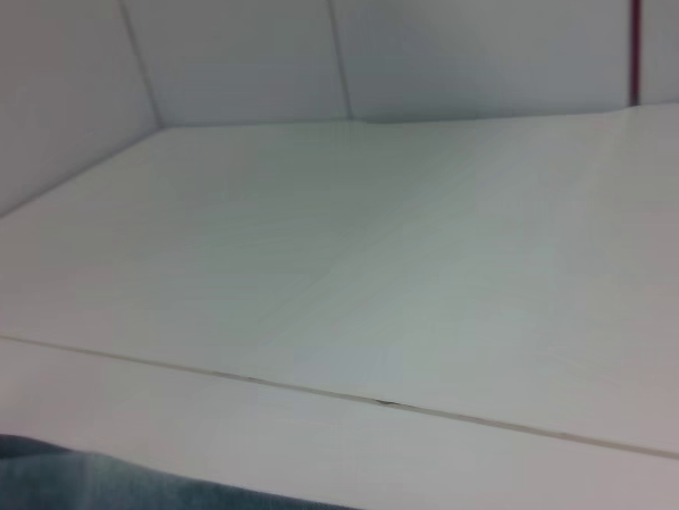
Seen from the camera, the spot at (470,91) lies at a depth of 37in.
In camera coordinates, the spot at (606,395) has a depth of 17in.
The estimated depth of the spot at (676,248) from the camera is 22in.
In camera coordinates, the spot at (362,402) has a depth of 18in.
Measured from the camera, the spot at (212,450) is 18in away.
The camera is separated from the spot at (337,111) by 42in.
The camera sees the spot at (7,407) at a depth of 22in.
The 3D distance between the spot at (362,402) and the spot at (676,248) comes to 12in.
